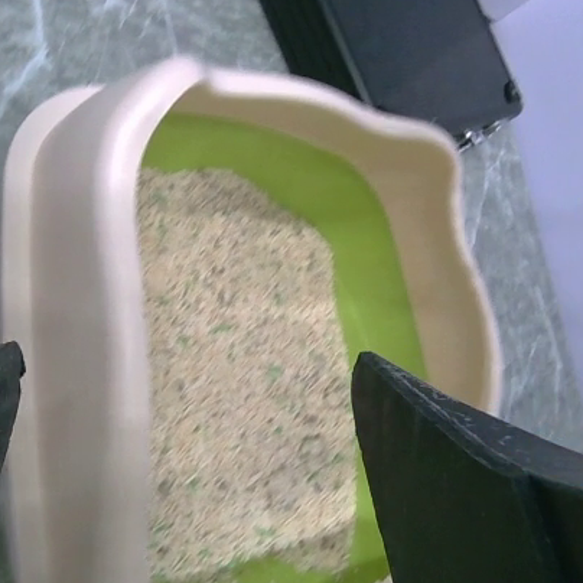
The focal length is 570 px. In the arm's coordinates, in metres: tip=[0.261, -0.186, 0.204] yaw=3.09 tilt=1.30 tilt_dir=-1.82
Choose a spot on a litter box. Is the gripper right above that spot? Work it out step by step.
Litter box: pixel (373, 178)
Spot straight below the gripper: (83, 396)
Offset right in the image ~ 0.208 m
Offset up in the image ~ 0.178 m
Image right, in the arm's axes = (cos(yaw), sin(yaw)) = (cos(3.09), sin(3.09)) = (-0.999, 0.052)
Image up, in the arm's axes = (-sin(yaw), cos(yaw)) = (-0.052, -0.999)
Move = offset right * image right + offset up * image up = 0.208 * (-0.999, 0.052) + 0.178 * (-0.052, -0.999) = (-0.217, -0.167) m
New position = tip + move = (0.261, -0.186) + (-0.217, -0.167) = (0.044, -0.353) m
Length of the move = sqrt((-0.217)**2 + (-0.167)**2) = 0.274 m
Lined up (within 0.02 m)? 0.274 >= 0.02, so no
